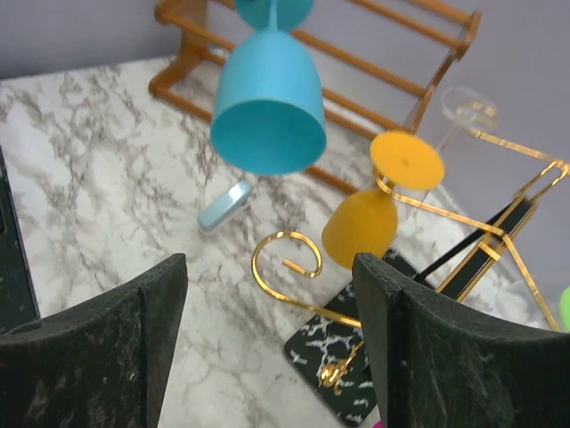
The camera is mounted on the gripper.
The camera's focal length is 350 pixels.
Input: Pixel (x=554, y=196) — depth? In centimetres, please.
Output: 56.8 centimetres
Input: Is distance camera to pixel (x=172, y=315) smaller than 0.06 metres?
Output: no
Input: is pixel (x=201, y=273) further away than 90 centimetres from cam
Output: no
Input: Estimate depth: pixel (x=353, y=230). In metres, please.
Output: 0.407 metres
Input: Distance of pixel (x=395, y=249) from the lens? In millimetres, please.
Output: 629 millimetres
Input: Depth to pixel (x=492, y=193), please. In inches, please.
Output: 25.8 inches
